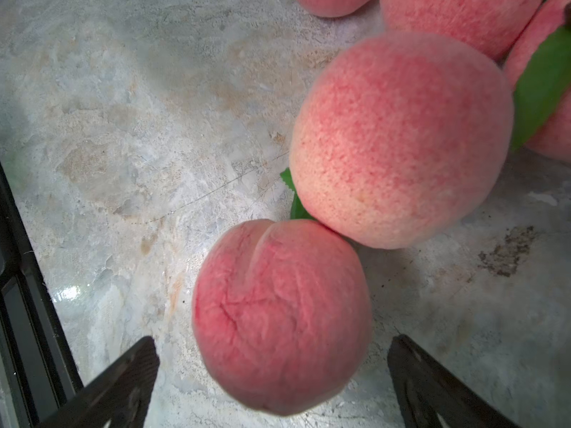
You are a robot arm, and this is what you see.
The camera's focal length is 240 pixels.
As far as I can tell, the point at (279, 241) is 8.6 cm from the camera.
As far as I can tell, the neighbour peach at (399, 137) is 7.0 cm from the camera.
As far as I can tell, the point at (486, 103) is 6.9 cm from the camera.
